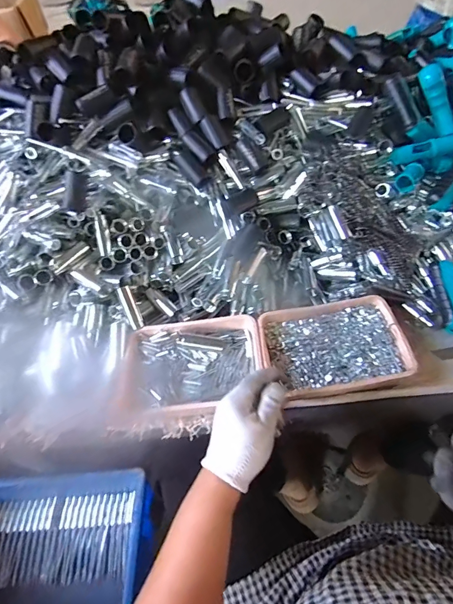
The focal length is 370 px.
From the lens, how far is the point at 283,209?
25.17 inches

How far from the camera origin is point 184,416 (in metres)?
0.523

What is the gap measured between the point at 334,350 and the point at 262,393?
0.186 metres

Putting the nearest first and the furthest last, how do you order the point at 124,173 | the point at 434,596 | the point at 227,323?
the point at 434,596 < the point at 227,323 < the point at 124,173

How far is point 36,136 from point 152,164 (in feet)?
0.613

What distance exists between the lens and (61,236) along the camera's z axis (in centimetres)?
61.0

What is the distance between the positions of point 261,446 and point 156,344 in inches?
10.04

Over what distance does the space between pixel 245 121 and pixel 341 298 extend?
36.2 centimetres

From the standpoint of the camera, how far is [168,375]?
0.551m

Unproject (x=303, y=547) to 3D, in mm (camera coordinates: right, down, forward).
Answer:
(108, 341, 528)

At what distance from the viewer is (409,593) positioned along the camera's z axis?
0.916 feet

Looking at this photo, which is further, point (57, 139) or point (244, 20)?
point (244, 20)

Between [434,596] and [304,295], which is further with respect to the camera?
[304,295]

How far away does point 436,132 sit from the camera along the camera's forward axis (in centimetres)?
66.7

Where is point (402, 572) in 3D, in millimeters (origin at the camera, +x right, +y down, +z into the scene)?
(162, 249, 347)

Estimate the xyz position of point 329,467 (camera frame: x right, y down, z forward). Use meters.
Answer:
(0.273, 0.433, 0.982)

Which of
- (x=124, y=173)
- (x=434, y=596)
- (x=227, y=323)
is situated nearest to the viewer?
(x=434, y=596)

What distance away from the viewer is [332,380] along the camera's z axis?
1.693ft

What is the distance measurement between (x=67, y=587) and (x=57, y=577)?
0.083 ft

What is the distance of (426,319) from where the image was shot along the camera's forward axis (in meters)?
0.558

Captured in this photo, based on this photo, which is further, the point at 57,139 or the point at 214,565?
the point at 57,139

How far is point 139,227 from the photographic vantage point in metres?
0.630

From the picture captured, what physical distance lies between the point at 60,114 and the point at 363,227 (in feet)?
1.807
